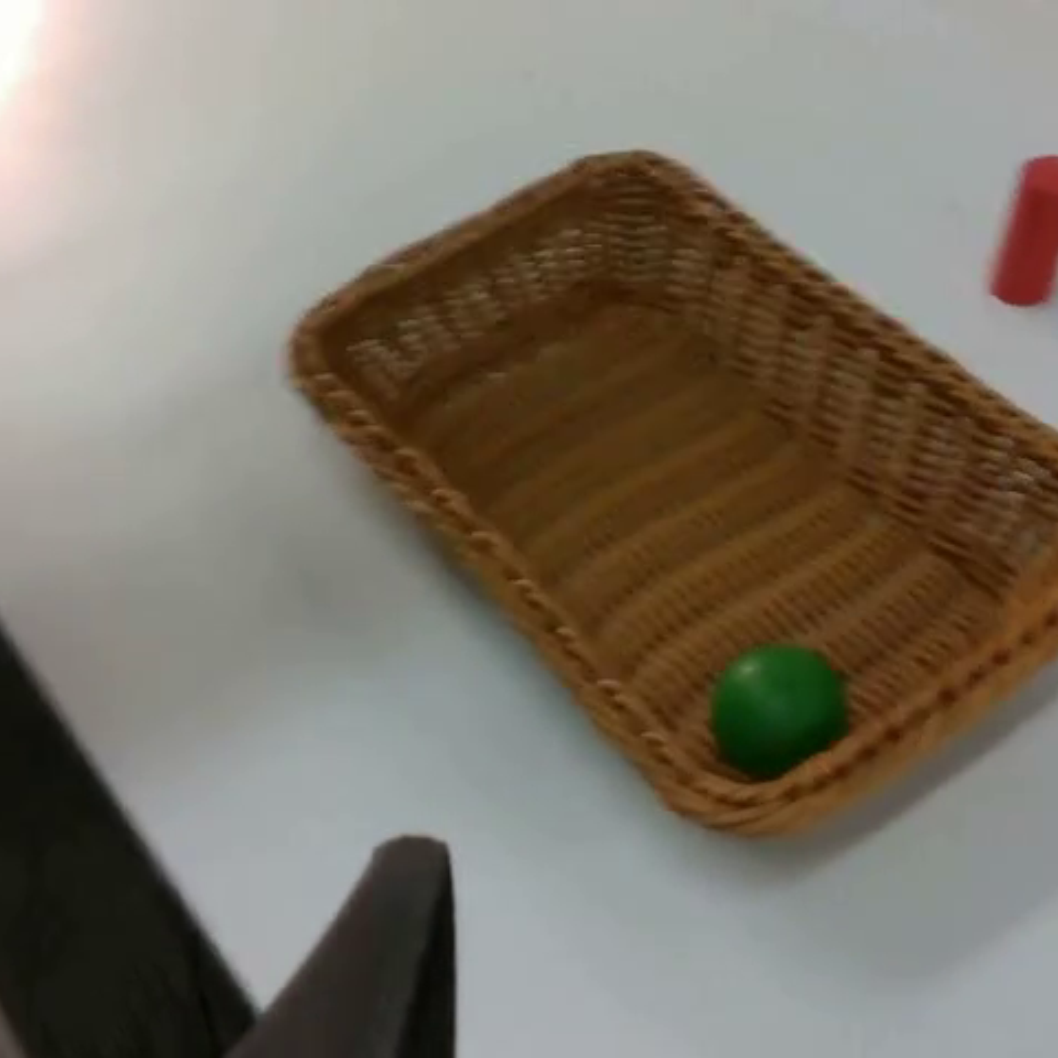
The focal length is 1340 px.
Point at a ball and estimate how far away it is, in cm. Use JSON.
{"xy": [776, 710], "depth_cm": 41.5}
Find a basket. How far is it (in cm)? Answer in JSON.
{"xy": [735, 483], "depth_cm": 53.2}
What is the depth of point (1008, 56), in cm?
76.3
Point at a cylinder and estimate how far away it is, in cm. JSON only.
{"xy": [1037, 228], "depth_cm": 58.4}
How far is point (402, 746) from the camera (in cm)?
46.5
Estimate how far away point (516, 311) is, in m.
0.59
